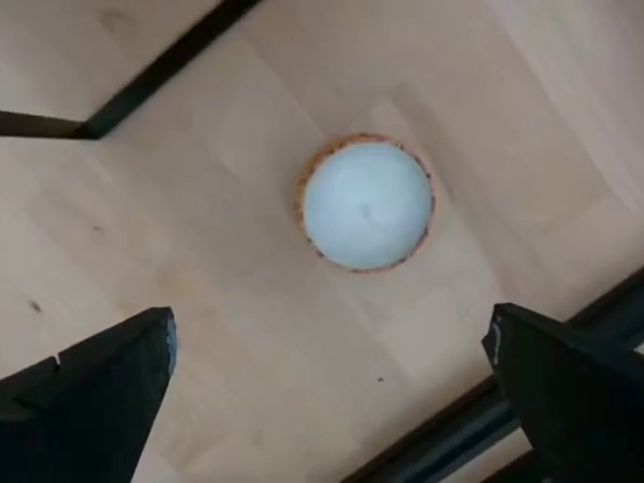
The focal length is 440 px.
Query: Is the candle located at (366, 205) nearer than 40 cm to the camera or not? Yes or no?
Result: Yes.
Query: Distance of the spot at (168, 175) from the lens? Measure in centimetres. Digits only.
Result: 21.5
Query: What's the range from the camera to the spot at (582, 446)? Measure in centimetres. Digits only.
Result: 7.9
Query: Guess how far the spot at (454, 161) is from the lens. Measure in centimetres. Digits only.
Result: 22.4
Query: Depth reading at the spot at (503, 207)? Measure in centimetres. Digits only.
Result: 23.0
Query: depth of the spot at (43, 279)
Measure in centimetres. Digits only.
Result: 22.1
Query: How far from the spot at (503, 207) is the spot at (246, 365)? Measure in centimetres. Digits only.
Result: 16.1
